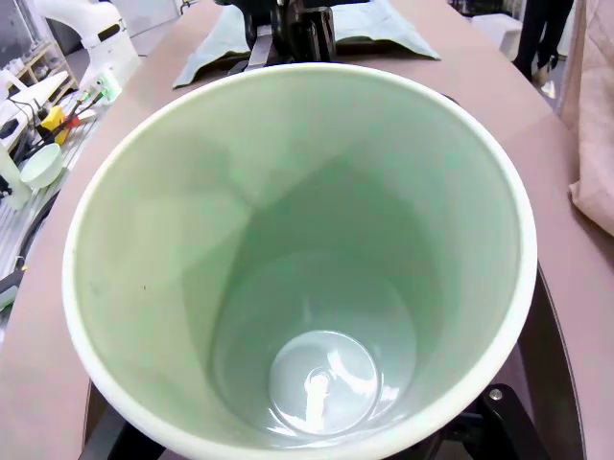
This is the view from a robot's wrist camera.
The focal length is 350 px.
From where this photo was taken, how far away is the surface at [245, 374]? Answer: Depth: 14.9 centimeters.
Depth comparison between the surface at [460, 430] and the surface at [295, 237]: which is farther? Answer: I'd go with the surface at [295, 237].
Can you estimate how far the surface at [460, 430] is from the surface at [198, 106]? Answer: Roughly 13.4 centimeters in a straight line.
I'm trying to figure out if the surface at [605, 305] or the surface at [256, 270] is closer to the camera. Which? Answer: The surface at [256, 270].
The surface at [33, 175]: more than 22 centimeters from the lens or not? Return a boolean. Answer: true
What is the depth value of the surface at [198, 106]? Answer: About 10.9 centimeters.
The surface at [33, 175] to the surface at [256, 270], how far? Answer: Best guess: 68.8 centimeters.
